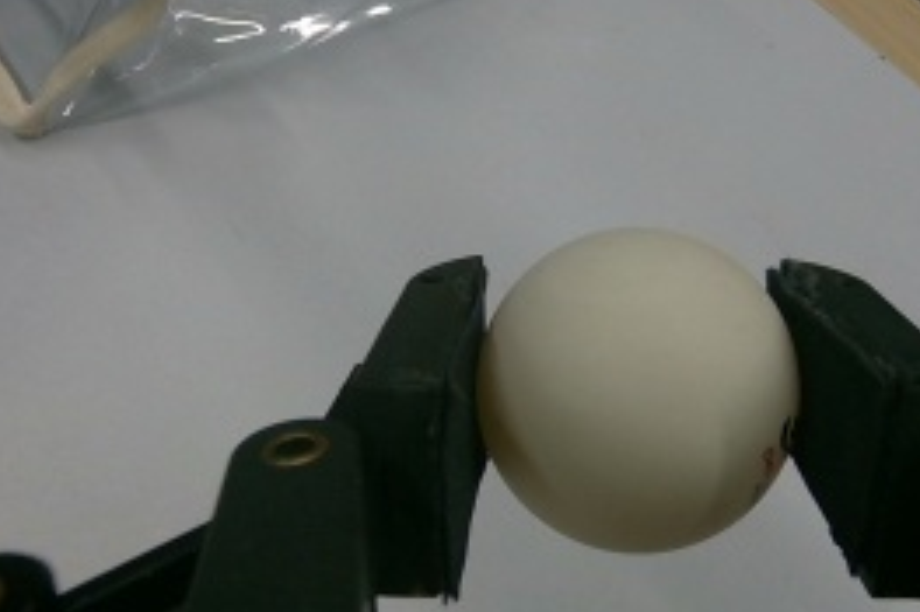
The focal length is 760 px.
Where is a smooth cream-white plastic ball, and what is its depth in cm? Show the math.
Pixel: (638, 358)
Edge pixels: (636, 229), (636, 550)
Size in the image = 550 - 229 = 321 px
Real size ≈ 3.7 cm
Depth = focal length · real size / size in the image = 760 · 3.7 / 321 = 8.8 cm
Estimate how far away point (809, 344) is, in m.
0.087
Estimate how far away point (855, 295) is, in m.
0.090
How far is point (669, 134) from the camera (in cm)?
31.3
